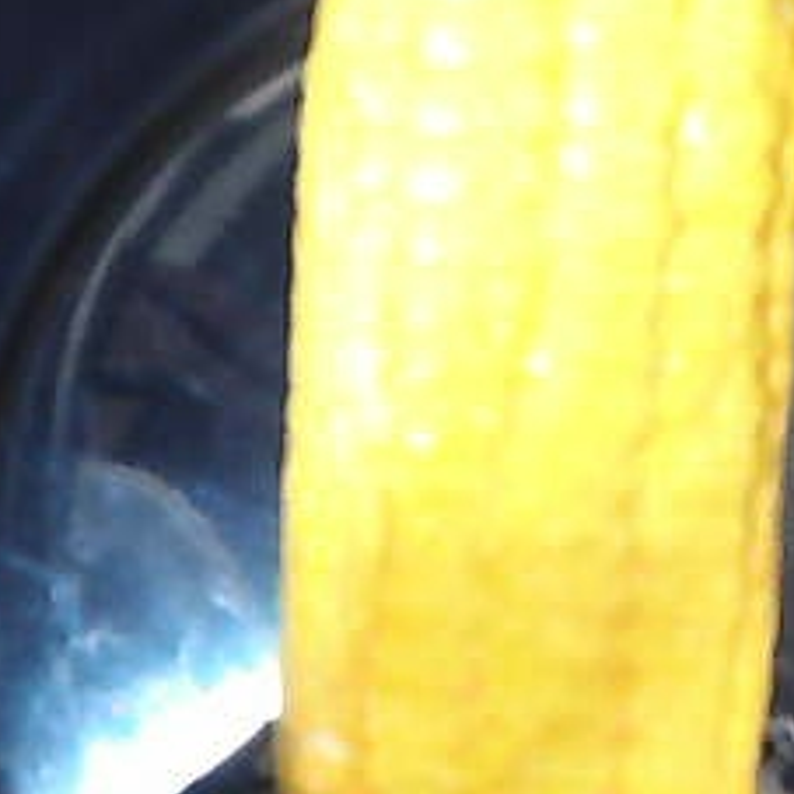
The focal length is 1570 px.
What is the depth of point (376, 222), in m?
0.104
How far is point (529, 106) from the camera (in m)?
0.103
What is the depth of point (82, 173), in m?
0.165
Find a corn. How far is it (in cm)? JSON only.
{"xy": [554, 120], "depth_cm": 10.4}
